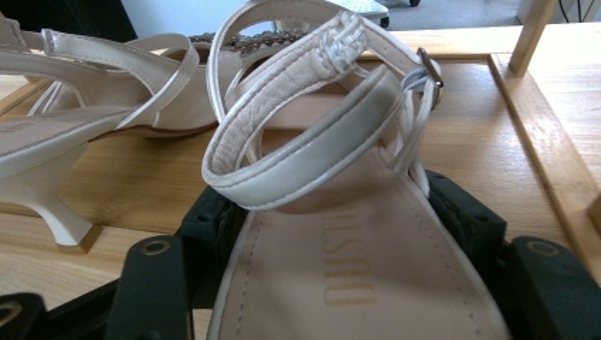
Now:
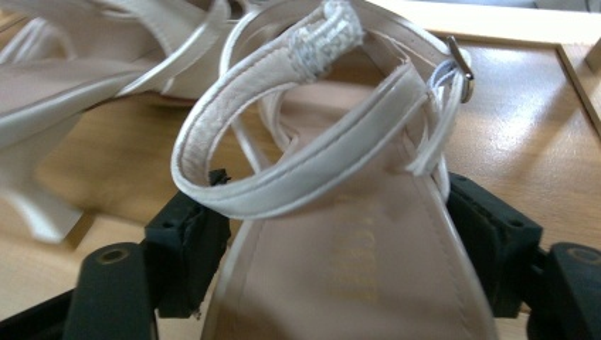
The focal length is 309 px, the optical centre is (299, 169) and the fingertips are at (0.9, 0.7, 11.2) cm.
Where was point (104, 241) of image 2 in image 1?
[115, 244]
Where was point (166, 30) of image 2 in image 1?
[149, 78]
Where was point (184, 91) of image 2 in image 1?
[171, 123]
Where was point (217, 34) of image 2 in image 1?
[188, 77]
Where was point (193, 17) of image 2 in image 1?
[170, 66]
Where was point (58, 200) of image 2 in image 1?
[75, 213]
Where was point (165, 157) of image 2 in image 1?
[159, 178]
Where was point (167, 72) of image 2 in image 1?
[153, 108]
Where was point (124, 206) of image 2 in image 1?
[127, 218]
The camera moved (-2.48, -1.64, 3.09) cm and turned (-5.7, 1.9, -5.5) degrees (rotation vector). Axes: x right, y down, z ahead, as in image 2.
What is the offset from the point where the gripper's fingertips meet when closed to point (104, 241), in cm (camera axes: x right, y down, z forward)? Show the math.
In image 1: (115, 244)
Lens distortion: small
Corrected for the turn = (115, 244) rotated by (5.7, -1.9, 5.5) degrees = (99, 195)
Parallax in y = 195 − 241 = -46 px
Pixels from centre = 195 − 169 = 26 px
Depth = (focal length × move down − pixels from centre × move ahead) ÷ parallax = (309 × (-1.64) − 26 × 3.09) ÷ (-46) = (-506.76 − 80.34) ÷ (-46) = -587.1 ÷ (-46) = 12.8 cm
Right of the camera = (x − centre x) × depth ÷ focal length = (104 − 299) × 12.8 ÷ 309 = -8.1 cm
Down from the camera = (y − centre y) × depth ÷ focal length = (241 − 169) × 12.8 ÷ 309 = 3.0 cm
From the fingertips = (right, down, depth) − fingertips = (-8.1, 3.0, 12.8) − (0.9, 0.7, 11.2) = (-9.0, 2.3, 1.6) cm
Is that point where the fingertips would close? no
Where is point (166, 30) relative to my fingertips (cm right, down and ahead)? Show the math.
In image 1: (149, 78)
Lens distortion: small
Corrected for the turn = (149, 78) rotated by (5.7, -1.9, 5.5) degrees = (142, 26)
Parallax in x = 142 − 166 = -24 px
Pixels from centre = 142 − 299 = -157 px
Depth = (focal length × move right − pixels from centre × move ahead) ÷ parallax = (309 × (-2.48) − (-157) × 3.09) ÷ (-24) = (-766.32 − (-485.13)) ÷ (-24) = -281.19 ÷ (-24) = 11.7 cm
Right of the camera = (x − centre x) × depth ÷ focal length = (166 − 299) × 11.7 ÷ 309 = -5.0 cm
Down from the camera = (y − centre y) × depth ÷ focal length = (30 − 169) × 11.7 ÷ 309 = -5.3 cm
From the fingertips = (right, down, depth) − fingertips = (-5.0, -5.3, 11.7) − (0.9, 0.7, 11.2) = (-5.9, -6.0, 0.5) cm
Is that point where the fingertips would close? no
